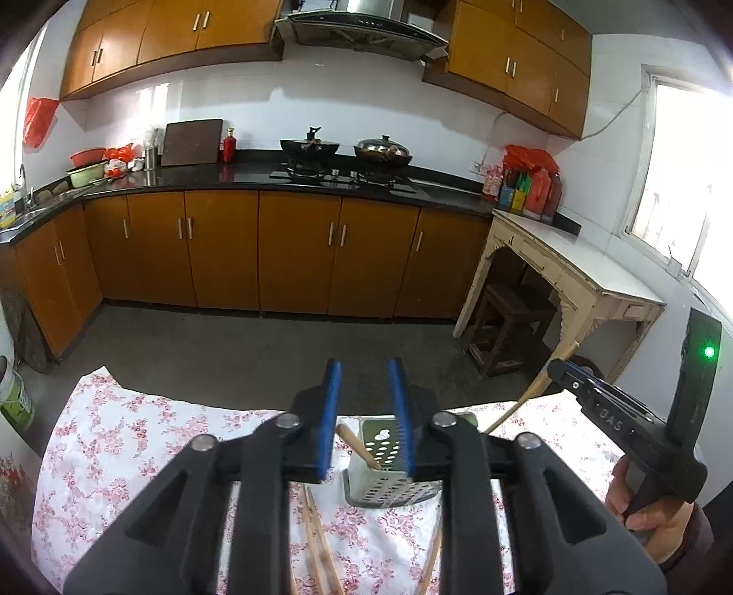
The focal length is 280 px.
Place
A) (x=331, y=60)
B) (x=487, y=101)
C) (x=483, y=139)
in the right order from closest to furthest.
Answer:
(x=331, y=60)
(x=487, y=101)
(x=483, y=139)

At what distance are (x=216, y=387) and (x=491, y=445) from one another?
1.26 metres

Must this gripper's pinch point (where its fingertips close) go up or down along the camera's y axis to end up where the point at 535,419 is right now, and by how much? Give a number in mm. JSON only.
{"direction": "down", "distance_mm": 205}

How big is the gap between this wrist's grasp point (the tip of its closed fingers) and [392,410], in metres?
1.12

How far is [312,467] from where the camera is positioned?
65mm

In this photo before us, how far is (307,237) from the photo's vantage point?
1283 mm

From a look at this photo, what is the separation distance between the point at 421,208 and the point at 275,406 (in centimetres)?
110.7

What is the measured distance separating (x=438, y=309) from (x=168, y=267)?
61.85 inches

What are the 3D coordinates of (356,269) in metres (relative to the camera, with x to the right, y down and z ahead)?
(-0.045, -0.147, 1.422)

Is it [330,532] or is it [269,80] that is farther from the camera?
[269,80]

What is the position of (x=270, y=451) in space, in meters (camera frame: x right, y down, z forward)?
(-0.026, 0.041, 0.065)

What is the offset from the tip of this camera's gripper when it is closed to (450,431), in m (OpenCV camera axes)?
(0.025, 0.004, -0.057)

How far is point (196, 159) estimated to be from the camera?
1351 mm

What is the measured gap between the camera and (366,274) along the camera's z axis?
1448 millimetres

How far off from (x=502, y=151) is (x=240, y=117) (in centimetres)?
179.1

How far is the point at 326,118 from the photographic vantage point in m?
1.44

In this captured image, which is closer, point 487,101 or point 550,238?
point 550,238

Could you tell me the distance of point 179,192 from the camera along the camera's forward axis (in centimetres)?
103.2

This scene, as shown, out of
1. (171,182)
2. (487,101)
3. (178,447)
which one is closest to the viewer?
(178,447)

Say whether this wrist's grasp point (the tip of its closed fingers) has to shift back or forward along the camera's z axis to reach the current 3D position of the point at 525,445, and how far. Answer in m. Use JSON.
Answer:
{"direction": "back", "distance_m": 0.065}

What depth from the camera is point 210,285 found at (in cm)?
133.7

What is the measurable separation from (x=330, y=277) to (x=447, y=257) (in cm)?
62.9

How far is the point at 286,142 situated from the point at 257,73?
64.0 centimetres

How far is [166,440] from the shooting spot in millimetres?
294

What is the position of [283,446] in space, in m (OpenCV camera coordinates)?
(-0.023, 0.042, 0.069)

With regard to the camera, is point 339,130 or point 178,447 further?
point 339,130

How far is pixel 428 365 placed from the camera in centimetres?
141.8
